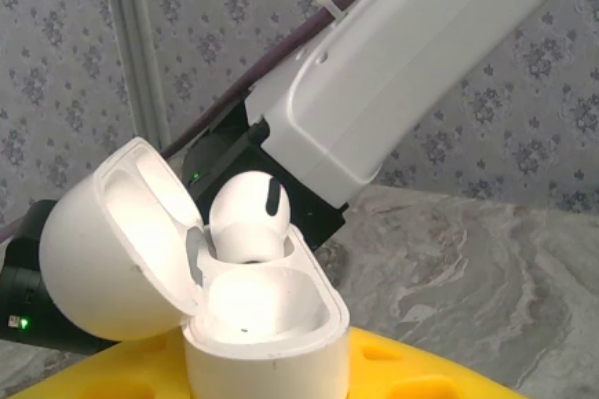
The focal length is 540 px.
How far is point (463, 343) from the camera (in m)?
0.46
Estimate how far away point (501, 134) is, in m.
0.70
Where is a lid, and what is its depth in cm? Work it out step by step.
Location: (113, 262)
Endpoints: (76, 185), (177, 323)
Size in the image = sqrt((177 - 76)**2 + (323 - 185)**2) = 171 px
Actual size ~ 2.0 cm
Depth = focal length * actual size / size in the image = 540 * 2.0 / 171 = 6.3 cm
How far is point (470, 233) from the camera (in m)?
0.61
